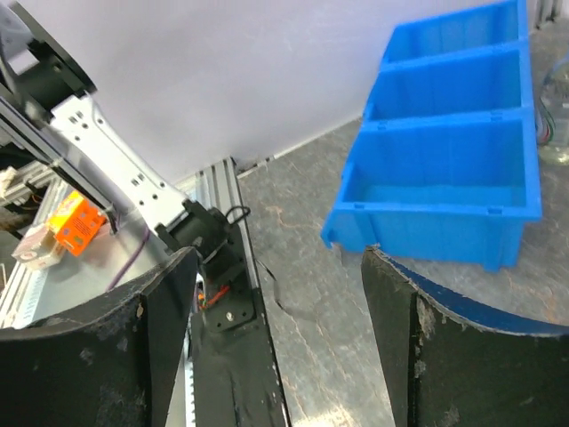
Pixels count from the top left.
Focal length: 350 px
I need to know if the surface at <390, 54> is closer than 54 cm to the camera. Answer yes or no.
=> no
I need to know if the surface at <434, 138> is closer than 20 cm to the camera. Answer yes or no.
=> no
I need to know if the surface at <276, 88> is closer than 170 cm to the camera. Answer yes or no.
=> yes
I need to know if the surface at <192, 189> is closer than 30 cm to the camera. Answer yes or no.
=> no
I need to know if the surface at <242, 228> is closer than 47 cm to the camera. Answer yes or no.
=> no
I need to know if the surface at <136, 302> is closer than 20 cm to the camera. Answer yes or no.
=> yes
